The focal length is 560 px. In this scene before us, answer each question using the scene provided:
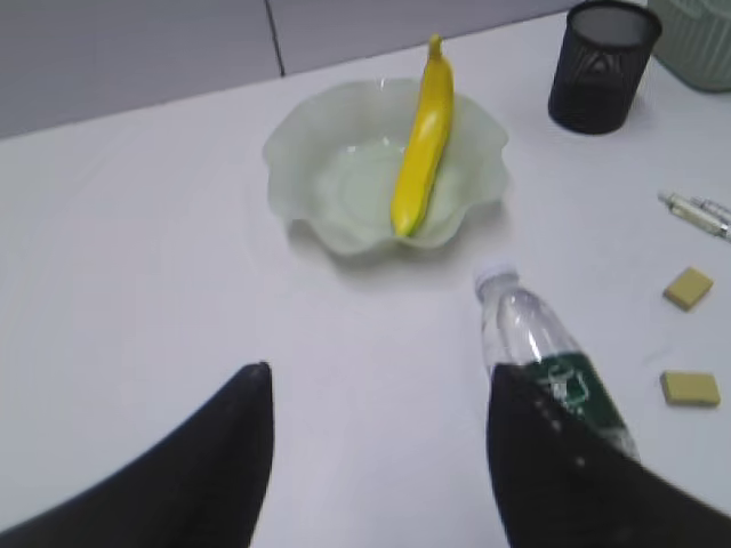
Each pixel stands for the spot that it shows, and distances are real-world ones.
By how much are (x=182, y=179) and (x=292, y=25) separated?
0.209 m

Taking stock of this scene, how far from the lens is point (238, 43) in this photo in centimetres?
60.5

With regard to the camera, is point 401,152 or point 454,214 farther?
point 401,152

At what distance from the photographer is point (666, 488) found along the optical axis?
7.5cm

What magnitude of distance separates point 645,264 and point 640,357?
0.289 feet

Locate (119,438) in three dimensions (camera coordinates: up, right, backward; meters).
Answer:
(-0.129, -0.171, -0.394)

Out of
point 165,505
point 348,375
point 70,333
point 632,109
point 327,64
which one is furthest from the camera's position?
point 327,64

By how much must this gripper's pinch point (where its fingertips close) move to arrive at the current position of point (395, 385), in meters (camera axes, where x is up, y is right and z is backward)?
(-0.060, 0.019, -0.286)

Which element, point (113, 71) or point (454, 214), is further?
point (113, 71)

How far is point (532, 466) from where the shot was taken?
9.2 cm

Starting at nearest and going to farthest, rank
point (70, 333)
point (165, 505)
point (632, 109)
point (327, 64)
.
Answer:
1. point (165, 505)
2. point (70, 333)
3. point (632, 109)
4. point (327, 64)

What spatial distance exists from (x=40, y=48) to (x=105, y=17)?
0.070 metres

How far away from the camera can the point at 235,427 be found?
0.304 ft

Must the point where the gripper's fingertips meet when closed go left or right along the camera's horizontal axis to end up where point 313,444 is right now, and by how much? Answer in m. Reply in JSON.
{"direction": "left", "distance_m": 0.038}

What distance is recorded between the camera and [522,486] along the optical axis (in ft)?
0.318

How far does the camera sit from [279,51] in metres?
0.627

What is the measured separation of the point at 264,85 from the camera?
64.2 centimetres

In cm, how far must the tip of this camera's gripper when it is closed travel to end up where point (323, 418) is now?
28.7

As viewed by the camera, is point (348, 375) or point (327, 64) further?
point (327, 64)

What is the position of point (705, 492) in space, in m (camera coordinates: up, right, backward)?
(-0.149, 0.211, -0.352)

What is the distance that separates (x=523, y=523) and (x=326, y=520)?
288 mm

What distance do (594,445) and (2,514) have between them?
1.360ft

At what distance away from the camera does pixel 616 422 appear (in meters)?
0.334

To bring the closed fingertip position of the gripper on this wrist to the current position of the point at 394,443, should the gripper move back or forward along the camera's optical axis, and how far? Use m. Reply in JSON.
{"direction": "forward", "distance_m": 0.260}

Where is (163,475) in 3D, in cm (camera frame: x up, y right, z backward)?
(-3.0, -2.7, -7.6)

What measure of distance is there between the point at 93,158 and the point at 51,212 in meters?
0.077

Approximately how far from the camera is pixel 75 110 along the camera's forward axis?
0.605m
